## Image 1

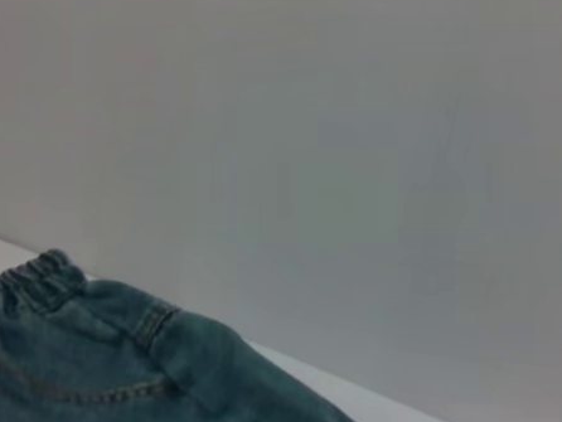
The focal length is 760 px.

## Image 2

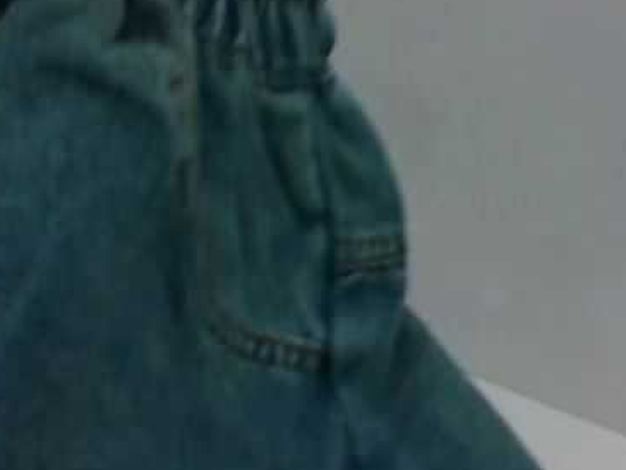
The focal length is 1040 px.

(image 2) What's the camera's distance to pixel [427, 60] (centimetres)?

42.4 centimeters

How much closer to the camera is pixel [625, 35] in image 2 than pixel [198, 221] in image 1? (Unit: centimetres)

17.5 centimeters

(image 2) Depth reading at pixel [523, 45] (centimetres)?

39.1 centimeters

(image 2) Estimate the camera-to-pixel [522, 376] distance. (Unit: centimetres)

43.5 centimeters

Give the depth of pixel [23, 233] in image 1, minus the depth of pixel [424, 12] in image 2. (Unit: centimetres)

23.6 centimeters

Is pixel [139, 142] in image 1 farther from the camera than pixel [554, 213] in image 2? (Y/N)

Y

